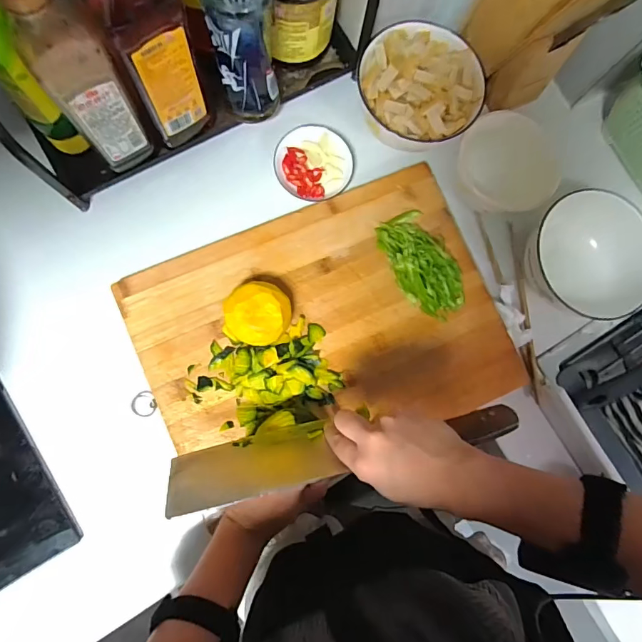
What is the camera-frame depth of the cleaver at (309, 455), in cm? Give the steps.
Opposite edges: (167, 488), (511, 409)
Actual size across the line of sight ≈ 32.4 cm
Size in pixels = √((511 - 167)² + (488 - 409)²) = 353 px
Focal length ≈ 430 px
Depth = focal length × actual size / size in pixels = 430 × 32.4 / 353 = 39.5 cm
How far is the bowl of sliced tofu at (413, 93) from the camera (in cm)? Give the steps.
Opposite edges: (418, 20), (418, 151)
Actual size across the line of sight ≈ 15.7 cm
Size in pixels = 151 - 20 = 131 px
Depth = focal length × actual size / size in pixels = 430 × 15.7 / 131 = 51.5 cm
